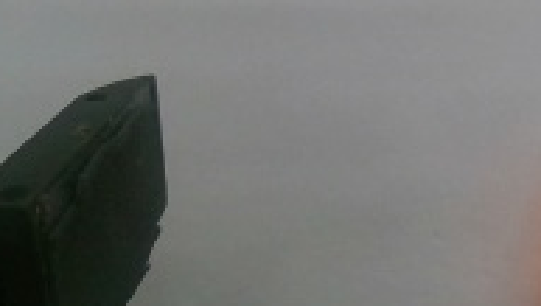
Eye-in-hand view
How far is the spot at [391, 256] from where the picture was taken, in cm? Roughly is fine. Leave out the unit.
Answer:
13
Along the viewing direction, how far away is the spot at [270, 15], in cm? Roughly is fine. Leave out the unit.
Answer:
17
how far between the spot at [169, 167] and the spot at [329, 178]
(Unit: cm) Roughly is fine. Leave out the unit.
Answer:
4
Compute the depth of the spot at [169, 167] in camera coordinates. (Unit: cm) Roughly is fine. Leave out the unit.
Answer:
14
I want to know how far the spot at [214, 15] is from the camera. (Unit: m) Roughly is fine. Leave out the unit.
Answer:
0.16
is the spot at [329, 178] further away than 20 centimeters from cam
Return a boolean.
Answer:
False
